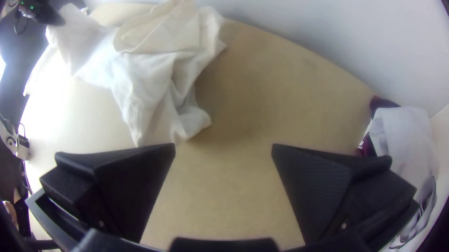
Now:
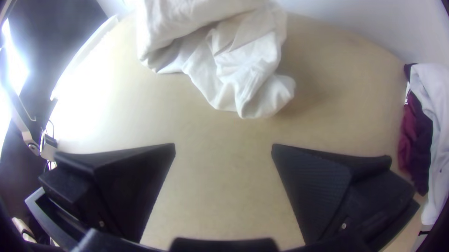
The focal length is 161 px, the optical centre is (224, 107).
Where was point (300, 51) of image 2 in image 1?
[236, 77]
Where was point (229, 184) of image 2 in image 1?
hidden
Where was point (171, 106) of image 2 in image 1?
[106, 128]
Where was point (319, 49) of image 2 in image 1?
[260, 75]
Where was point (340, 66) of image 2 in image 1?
[281, 99]
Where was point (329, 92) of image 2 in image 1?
[255, 131]
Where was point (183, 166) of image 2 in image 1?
hidden
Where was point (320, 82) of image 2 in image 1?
[247, 119]
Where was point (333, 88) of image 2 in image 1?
[261, 127]
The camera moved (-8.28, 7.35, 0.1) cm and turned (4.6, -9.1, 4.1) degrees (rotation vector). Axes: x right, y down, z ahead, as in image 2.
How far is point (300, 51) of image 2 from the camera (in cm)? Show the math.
Same point in image 1: (236, 77)
Lens distortion: too large to triangulate
Depth by eye ≈ 26.6 cm
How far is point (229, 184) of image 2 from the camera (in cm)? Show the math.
Same point in image 1: hidden, so can't triangulate
Depth by eye ≈ 18.4 cm
